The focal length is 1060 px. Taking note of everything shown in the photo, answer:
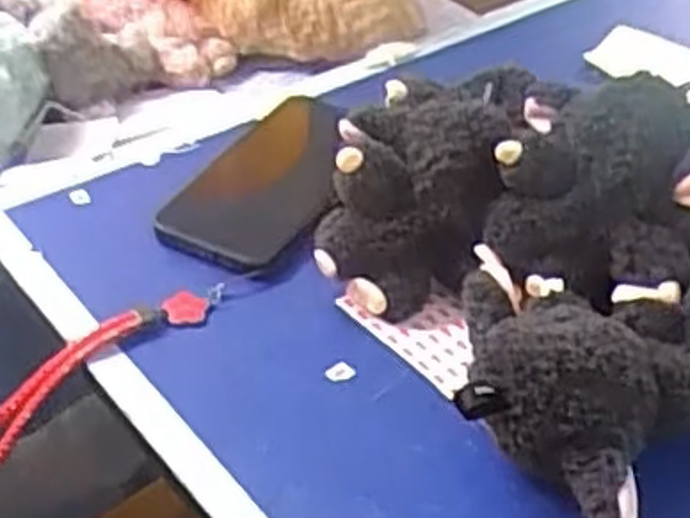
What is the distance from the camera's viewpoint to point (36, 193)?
626mm

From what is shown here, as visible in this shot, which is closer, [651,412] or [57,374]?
[651,412]

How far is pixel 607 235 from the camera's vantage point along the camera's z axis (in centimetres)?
53.4

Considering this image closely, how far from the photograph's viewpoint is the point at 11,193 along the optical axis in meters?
0.625

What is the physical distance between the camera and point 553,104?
580 millimetres

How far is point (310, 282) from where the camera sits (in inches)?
22.21

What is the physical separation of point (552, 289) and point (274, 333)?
0.467 ft

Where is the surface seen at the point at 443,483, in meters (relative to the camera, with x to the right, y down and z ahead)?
(0.045, 0.102, 0.474)

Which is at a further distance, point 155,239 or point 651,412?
point 155,239

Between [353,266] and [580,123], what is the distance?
13.5 cm

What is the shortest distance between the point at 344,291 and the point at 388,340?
35mm

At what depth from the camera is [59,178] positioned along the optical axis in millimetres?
637

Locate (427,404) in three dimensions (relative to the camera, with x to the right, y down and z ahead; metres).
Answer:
(0.040, 0.071, 0.512)

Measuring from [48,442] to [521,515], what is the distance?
0.378 metres

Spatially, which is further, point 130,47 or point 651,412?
point 130,47

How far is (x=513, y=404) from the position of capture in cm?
44.7

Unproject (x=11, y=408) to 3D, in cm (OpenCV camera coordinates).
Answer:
(-16.2, 7.3, 50.7)

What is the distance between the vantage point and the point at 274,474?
0.477 metres

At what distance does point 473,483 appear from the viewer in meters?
0.476

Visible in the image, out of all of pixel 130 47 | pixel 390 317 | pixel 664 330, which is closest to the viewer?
pixel 664 330

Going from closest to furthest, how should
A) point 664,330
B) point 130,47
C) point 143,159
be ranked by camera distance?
point 664,330, point 143,159, point 130,47

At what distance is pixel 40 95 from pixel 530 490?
16.39 inches

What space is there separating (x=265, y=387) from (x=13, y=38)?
305mm
